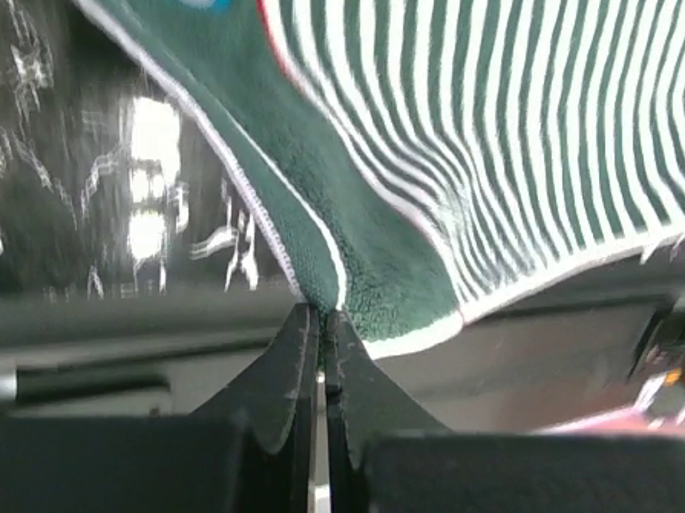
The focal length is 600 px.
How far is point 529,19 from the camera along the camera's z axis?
0.954ft

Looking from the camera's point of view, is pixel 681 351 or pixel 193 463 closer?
pixel 193 463

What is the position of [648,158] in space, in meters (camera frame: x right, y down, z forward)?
(0.194, -0.062, 0.377)

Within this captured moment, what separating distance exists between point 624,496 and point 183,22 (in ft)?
0.782

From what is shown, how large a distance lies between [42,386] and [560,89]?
307 millimetres

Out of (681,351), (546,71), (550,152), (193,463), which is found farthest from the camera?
(681,351)

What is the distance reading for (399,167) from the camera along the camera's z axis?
30.5cm

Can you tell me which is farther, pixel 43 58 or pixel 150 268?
pixel 150 268

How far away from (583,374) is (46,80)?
45.8 centimetres

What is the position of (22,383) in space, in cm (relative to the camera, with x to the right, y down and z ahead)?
(-15.1, 6.0, 27.9)

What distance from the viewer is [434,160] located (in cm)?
31.2

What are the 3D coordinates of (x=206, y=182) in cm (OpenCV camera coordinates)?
(-6.3, -3.4, 27.4)

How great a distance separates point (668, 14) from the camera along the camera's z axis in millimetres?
326

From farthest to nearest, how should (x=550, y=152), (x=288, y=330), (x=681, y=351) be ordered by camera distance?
(x=681, y=351)
(x=550, y=152)
(x=288, y=330)

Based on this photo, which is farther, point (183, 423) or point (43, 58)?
point (43, 58)

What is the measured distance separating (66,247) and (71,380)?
7.4cm

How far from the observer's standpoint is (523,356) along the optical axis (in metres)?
0.458

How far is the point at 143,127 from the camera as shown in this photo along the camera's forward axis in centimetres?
24.9

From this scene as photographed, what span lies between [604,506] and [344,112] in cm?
25.9

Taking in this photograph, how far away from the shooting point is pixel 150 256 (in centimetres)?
27.9

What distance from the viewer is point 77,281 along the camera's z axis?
26.7cm

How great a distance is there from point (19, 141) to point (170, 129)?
5.9 cm

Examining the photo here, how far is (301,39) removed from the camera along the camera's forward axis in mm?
252
